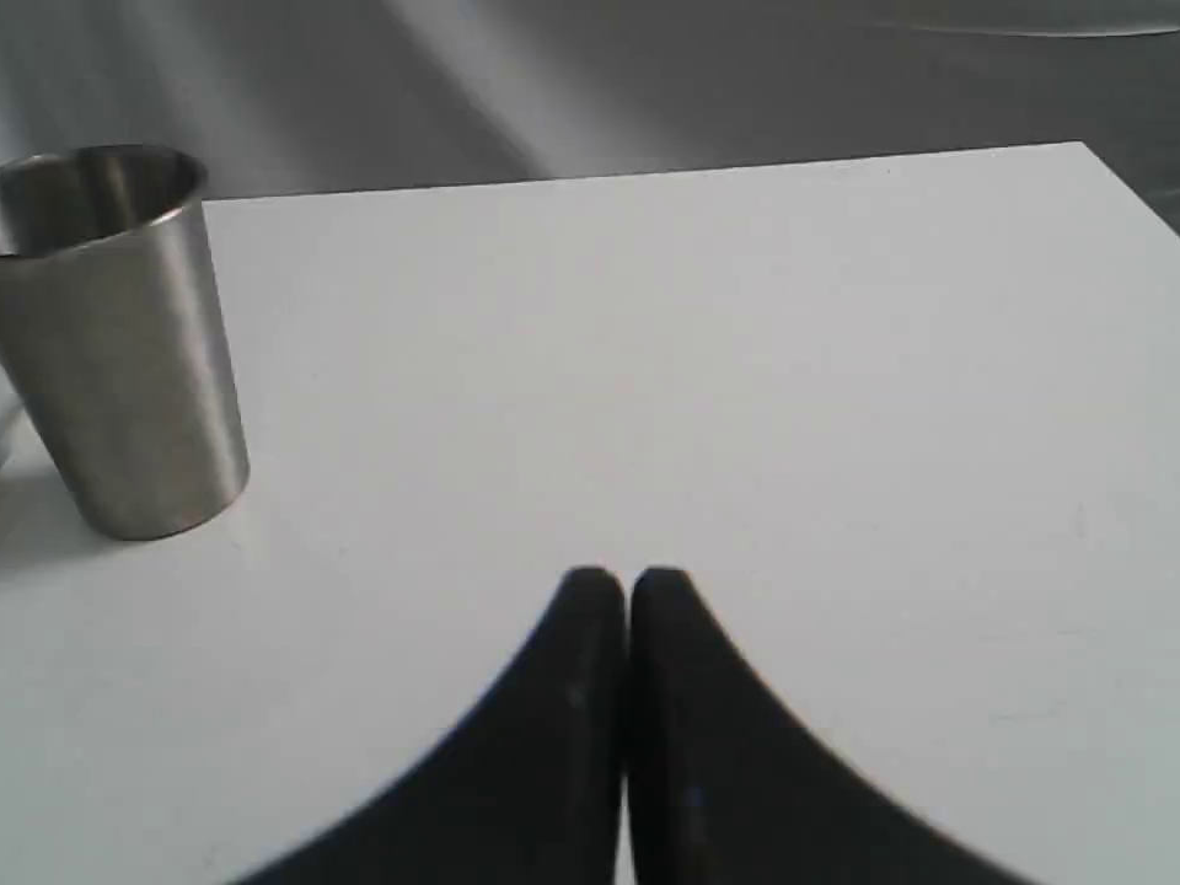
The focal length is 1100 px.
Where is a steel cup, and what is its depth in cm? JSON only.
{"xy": [106, 357], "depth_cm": 36.3}
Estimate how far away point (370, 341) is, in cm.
52.9
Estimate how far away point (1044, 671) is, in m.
0.352
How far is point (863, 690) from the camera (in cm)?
34.6
